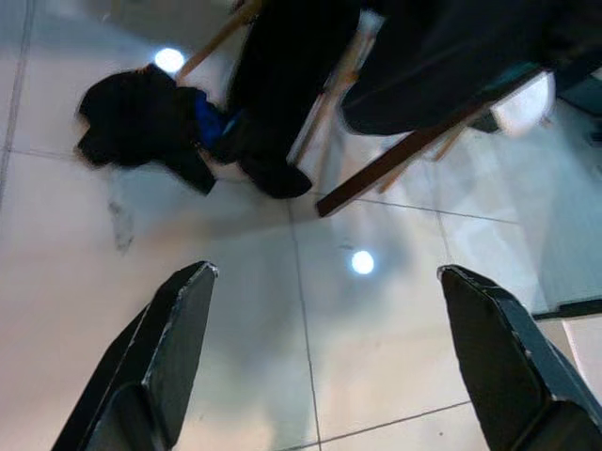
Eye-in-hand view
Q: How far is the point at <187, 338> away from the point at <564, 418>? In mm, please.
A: approximately 76 mm
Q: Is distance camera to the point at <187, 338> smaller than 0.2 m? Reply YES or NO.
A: YES
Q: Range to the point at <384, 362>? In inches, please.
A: approximately 36.9 in
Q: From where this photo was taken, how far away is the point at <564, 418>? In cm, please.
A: approximately 6.3 cm
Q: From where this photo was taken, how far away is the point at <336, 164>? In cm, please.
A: approximately 106.4 cm
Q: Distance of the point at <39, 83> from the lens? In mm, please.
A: approximately 751 mm
